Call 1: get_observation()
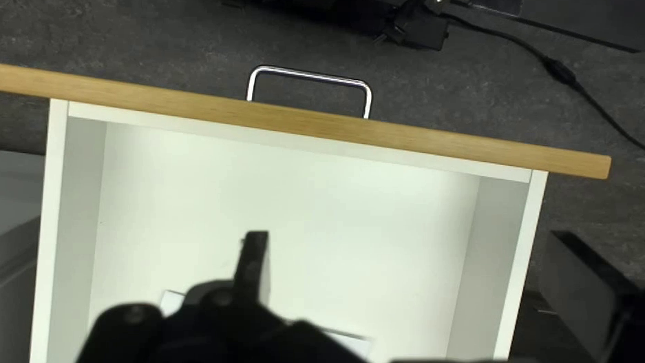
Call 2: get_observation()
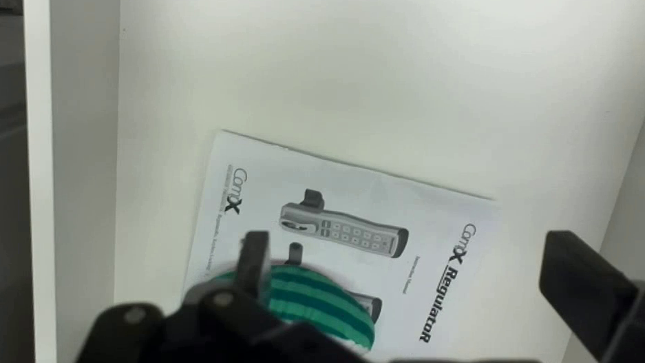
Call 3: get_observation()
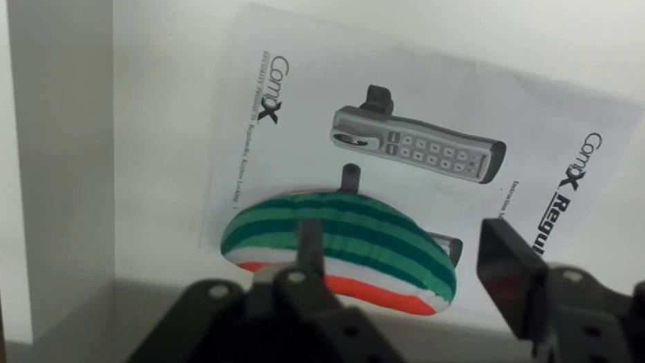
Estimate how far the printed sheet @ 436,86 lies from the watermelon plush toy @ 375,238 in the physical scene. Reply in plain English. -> About 8.7 centimetres, straight-line.
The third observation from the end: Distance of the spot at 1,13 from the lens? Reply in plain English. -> 111.3 centimetres, roughly.
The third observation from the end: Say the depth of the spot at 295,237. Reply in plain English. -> I'd say 49.7 centimetres.
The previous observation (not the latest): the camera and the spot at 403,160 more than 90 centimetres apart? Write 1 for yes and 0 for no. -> 0
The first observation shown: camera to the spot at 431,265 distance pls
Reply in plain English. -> 51.2 centimetres.
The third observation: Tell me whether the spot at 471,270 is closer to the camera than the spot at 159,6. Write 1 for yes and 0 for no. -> 0
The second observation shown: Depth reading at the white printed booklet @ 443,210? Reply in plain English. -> Close to 37.2 centimetres.
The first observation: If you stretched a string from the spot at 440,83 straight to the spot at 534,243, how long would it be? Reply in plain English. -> My estimate is 46.9 centimetres.
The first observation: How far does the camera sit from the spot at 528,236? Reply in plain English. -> Its depth is about 41.5 centimetres.
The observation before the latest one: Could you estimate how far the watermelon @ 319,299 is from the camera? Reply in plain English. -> It's about 35.8 centimetres away.
